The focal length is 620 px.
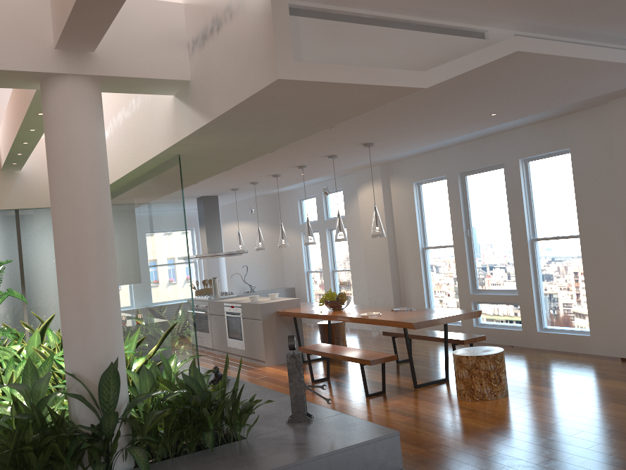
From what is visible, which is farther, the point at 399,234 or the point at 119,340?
the point at 399,234

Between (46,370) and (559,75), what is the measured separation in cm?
385

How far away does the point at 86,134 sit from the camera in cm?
351

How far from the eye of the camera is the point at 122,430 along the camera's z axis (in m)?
3.52

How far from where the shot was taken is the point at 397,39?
3.37 meters

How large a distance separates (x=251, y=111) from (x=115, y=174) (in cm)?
263

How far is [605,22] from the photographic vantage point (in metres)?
3.86

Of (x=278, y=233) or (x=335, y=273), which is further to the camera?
(x=278, y=233)

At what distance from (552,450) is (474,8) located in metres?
2.85

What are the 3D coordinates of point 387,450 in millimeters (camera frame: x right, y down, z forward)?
(431, 1245, 3607)

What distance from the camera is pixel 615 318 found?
667 cm

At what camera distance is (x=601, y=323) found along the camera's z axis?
22.4 feet

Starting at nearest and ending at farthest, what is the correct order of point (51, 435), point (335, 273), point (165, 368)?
point (51, 435), point (165, 368), point (335, 273)

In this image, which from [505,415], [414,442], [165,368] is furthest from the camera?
[505,415]

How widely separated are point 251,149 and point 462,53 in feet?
5.77

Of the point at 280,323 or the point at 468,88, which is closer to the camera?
the point at 468,88

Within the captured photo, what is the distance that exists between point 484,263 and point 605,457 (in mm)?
4617

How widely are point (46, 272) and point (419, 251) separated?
5149 mm

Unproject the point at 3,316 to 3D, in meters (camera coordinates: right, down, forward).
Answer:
(-3.50, 0.92, 7.14)

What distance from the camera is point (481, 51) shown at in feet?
11.5

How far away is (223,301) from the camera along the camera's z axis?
30.8 ft

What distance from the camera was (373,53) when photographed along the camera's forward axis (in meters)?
3.29

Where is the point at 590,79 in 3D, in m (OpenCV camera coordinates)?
(2.05, -1.15, 4.58)
